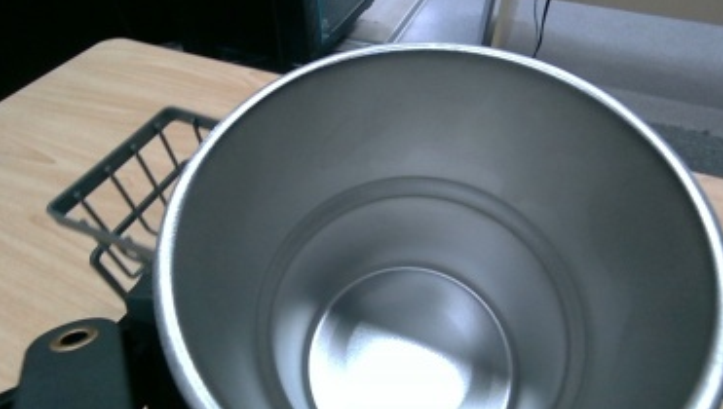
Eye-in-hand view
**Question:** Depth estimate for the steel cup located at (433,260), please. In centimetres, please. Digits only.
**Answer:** 10.6

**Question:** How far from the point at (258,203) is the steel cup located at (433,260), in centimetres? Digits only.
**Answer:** 4.9

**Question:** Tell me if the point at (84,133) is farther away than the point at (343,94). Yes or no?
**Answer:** yes

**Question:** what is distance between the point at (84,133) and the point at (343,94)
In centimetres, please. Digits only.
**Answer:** 42.2

